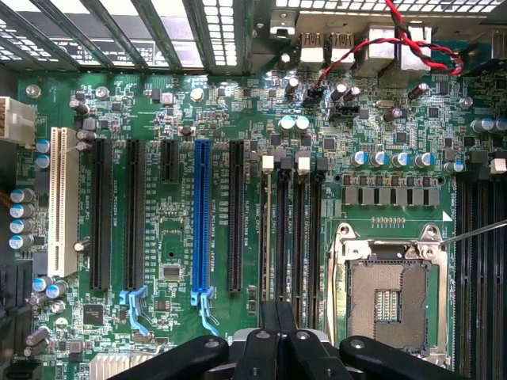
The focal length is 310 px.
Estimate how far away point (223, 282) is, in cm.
19.4
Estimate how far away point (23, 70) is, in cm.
18.9
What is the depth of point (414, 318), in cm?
19.6
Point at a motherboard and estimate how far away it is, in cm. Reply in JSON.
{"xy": [185, 199], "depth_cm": 19.4}
